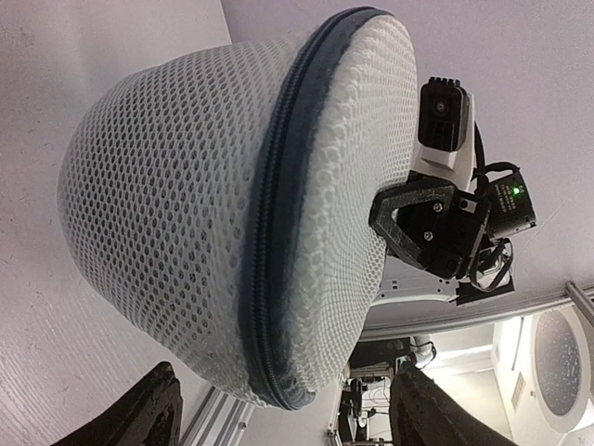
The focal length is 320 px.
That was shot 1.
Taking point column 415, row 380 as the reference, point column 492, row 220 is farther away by 17.1 centimetres.
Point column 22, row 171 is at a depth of 18.0 centimetres.
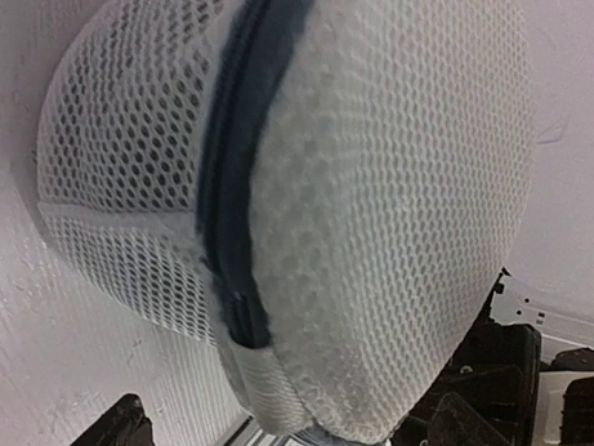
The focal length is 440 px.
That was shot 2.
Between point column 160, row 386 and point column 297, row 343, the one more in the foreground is point column 297, row 343.
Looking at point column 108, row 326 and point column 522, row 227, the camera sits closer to point column 108, row 326.
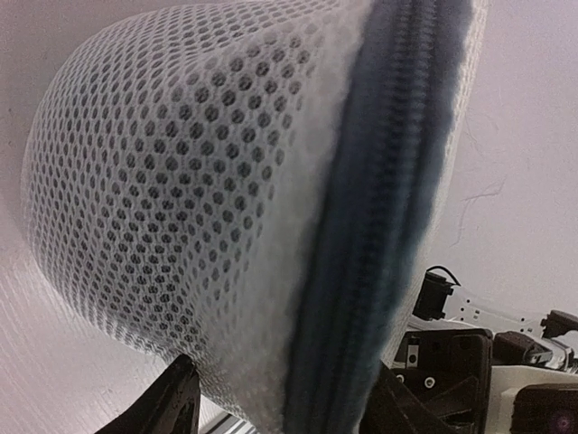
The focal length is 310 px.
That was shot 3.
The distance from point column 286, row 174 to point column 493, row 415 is 17.4 centimetres.
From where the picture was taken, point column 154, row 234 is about 7.9 centimetres away.
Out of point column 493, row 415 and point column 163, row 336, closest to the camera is point column 163, row 336.
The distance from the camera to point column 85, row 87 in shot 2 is 11.1 centimetres.
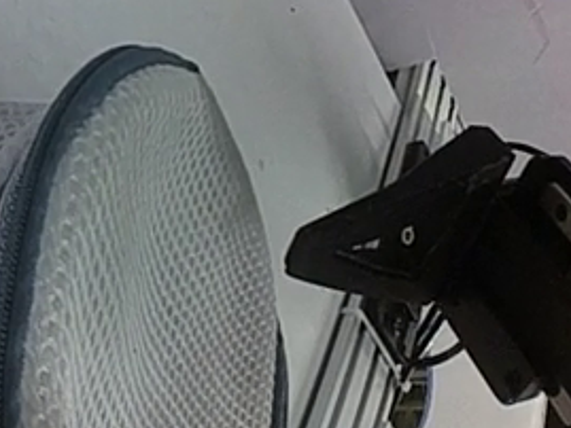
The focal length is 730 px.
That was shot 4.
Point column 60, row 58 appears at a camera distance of 31.7 centimetres.
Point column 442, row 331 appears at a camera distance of 61.6 centimetres.
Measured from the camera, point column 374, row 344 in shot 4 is 53.3 centimetres away.
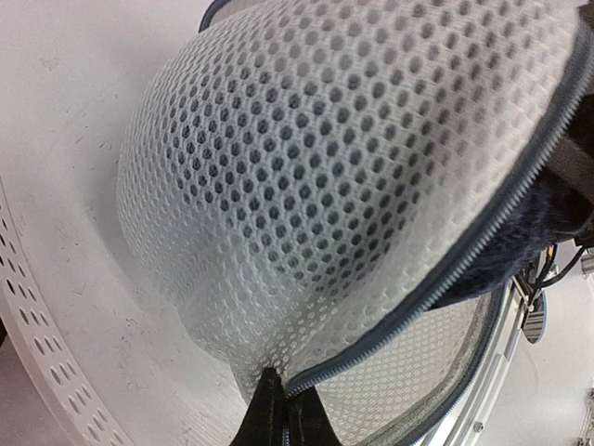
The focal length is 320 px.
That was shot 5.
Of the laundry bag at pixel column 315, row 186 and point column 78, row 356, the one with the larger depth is point column 78, row 356.
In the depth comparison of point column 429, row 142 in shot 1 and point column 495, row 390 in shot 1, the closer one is point column 429, row 142 in shot 1.
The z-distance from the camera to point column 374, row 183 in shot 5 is 6.3 centimetres.
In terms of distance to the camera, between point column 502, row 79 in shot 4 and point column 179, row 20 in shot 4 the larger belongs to point column 502, row 79 in shot 4.
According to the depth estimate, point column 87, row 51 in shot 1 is 24.5 centimetres from the camera.
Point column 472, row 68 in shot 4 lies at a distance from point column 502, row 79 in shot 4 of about 3.2 centimetres.
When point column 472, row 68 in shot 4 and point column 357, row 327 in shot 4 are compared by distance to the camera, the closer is point column 357, row 327 in shot 4.
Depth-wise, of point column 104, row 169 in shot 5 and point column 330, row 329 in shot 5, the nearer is point column 330, row 329 in shot 5.
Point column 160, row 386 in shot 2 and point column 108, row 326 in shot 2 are 6.2 centimetres apart.
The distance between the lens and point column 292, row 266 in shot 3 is 6.3 centimetres.
